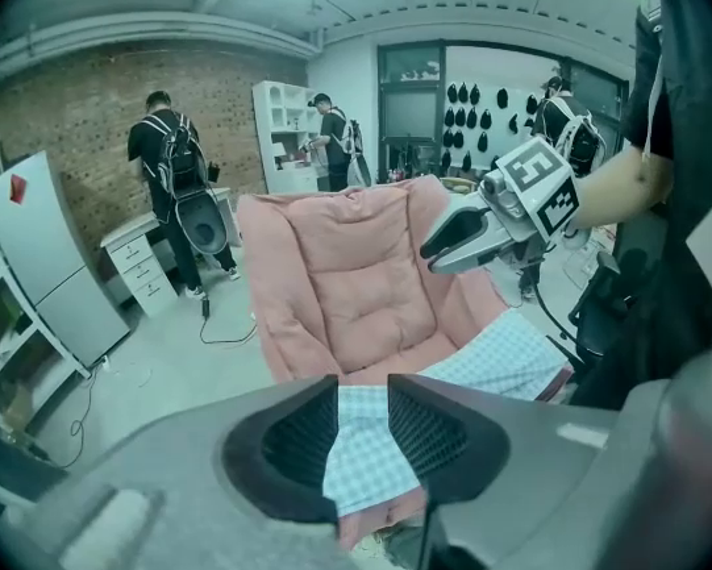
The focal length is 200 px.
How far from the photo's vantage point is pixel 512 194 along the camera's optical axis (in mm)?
173

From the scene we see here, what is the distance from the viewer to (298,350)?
375 mm

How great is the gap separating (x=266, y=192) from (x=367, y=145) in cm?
164.0

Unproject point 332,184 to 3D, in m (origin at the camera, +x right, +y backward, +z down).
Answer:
(-0.320, -2.443, -1.335)

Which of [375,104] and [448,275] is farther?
[375,104]

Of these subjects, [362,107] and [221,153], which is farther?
[362,107]

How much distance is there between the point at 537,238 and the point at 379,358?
518 mm

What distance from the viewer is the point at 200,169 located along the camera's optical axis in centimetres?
102.8

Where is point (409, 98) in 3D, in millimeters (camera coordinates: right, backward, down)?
(753, -2053, -2616)

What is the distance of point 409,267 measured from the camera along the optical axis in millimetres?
615

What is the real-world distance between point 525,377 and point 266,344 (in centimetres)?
54.2

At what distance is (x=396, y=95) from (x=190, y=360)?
3.74 metres

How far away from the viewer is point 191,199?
1.05m

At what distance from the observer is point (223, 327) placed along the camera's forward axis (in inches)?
48.45

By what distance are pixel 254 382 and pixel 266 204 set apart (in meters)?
0.93

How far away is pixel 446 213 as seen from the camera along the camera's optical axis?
0.24 metres

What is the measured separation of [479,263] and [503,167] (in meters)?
0.12

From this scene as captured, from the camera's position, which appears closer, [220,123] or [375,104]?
[220,123]

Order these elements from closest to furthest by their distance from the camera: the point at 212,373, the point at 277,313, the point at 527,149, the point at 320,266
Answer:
the point at 527,149 → the point at 277,313 → the point at 320,266 → the point at 212,373

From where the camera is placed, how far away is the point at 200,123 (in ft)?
4.59

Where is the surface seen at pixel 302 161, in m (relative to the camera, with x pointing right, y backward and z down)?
(-0.801, -2.549, -1.813)

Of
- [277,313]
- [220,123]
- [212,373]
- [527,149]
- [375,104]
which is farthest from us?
[375,104]

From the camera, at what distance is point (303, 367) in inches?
14.20
